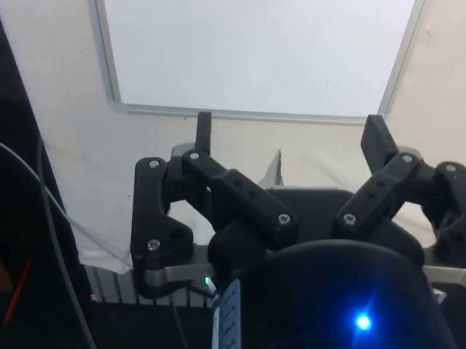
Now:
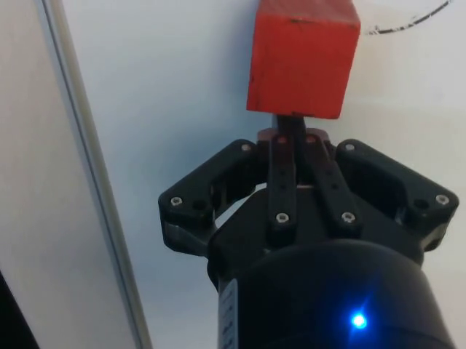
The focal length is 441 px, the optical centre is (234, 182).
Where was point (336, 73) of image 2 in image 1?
out of view
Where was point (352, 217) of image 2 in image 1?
moved
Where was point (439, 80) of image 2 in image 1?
out of view
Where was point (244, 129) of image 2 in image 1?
out of view
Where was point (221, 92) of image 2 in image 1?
out of view
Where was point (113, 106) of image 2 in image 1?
out of view
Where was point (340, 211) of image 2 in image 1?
moved
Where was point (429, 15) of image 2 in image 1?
out of view
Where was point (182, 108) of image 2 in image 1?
out of view
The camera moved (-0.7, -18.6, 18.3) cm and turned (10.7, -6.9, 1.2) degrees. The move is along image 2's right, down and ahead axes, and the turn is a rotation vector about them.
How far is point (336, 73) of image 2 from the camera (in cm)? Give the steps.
In image 1: out of view, so can't triangulate
Depth ≈ 18.4 cm
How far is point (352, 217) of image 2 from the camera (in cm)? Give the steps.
In image 1: it moved, so can't triangulate
Depth ≈ 13.2 cm
